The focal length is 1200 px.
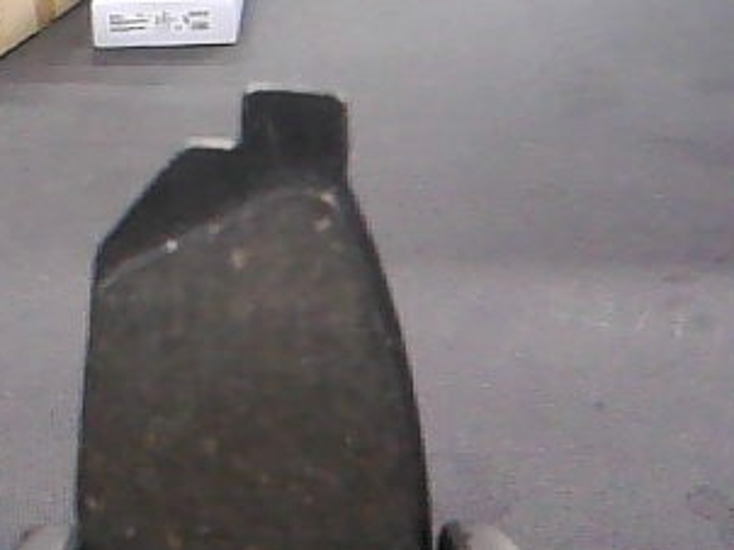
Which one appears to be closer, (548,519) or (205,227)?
(205,227)

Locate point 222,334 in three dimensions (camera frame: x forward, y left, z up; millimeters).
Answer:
(122, 15, -6)

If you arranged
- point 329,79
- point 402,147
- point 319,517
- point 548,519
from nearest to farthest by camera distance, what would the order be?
point 319,517, point 548,519, point 402,147, point 329,79

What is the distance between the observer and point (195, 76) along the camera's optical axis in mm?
1004

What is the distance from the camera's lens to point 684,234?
779mm

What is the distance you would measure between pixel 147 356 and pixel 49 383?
531 mm

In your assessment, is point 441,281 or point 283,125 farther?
point 441,281

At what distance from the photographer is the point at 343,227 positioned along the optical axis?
123 mm

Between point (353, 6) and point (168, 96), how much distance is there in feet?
1.021

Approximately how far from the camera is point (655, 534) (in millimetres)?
513

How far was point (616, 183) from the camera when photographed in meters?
0.844

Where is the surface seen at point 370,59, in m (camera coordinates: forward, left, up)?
(1.062, -0.002, 0.188)

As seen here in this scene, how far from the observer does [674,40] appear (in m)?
1.083

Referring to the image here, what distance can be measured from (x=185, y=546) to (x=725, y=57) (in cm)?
100.2

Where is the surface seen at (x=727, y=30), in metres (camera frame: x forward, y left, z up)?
(1.106, -0.316, 0.215)

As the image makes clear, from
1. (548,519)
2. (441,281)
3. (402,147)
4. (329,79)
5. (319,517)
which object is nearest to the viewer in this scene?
(319,517)

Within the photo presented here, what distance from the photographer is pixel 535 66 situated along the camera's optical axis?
1.036 meters

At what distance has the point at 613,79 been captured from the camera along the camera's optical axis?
1007 mm

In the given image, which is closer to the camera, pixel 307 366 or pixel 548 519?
pixel 307 366

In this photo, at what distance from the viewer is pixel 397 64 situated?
1.050 meters

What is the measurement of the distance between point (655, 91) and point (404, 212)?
0.955ft

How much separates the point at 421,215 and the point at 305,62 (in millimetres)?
316

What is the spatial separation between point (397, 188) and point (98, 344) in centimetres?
72.0
